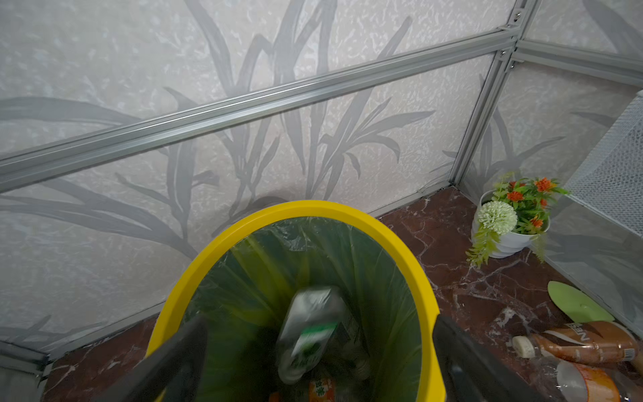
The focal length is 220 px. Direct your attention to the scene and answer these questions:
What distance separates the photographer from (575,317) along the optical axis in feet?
1.461

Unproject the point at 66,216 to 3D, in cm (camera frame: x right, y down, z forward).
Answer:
(-41.6, 2.6, 36.7)

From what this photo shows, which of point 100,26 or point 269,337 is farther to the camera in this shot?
point 269,337

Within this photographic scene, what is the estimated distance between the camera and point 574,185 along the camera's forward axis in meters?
0.406

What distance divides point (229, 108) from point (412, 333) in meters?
0.376

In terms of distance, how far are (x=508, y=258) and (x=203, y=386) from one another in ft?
2.180

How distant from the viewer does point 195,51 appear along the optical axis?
314 mm

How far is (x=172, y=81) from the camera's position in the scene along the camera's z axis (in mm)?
323

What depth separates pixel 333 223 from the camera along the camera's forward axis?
0.305m

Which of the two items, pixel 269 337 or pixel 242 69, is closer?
pixel 242 69

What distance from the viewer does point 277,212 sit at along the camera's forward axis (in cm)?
31.1

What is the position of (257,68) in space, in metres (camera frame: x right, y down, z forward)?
(-0.100, -0.195, 0.358)

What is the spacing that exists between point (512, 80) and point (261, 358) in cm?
78.3

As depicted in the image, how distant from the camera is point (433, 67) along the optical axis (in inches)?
19.05

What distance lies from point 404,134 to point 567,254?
1.572 ft

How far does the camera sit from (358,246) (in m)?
0.299

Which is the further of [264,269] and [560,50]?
[560,50]

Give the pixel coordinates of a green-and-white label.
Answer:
(306, 347)
